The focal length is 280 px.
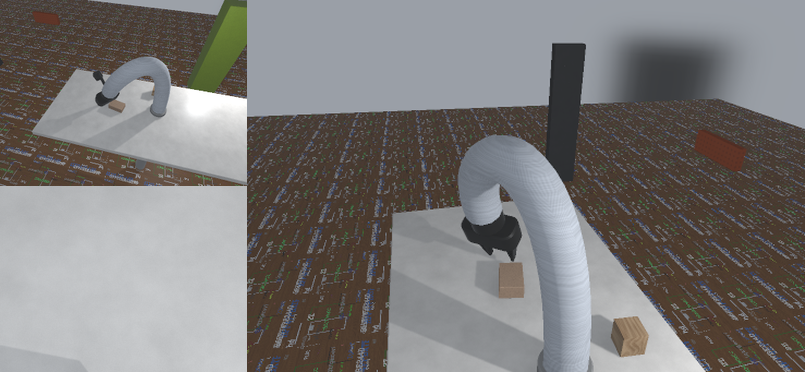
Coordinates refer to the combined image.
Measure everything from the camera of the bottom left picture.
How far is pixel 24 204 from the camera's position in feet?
0.766

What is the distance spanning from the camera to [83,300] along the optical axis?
0.685ft

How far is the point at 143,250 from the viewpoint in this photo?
0.745ft

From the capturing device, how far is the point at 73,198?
239mm

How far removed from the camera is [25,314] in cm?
20.1

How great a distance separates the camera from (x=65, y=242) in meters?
0.224

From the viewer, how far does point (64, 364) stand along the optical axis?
191mm

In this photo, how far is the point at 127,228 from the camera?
0.233m
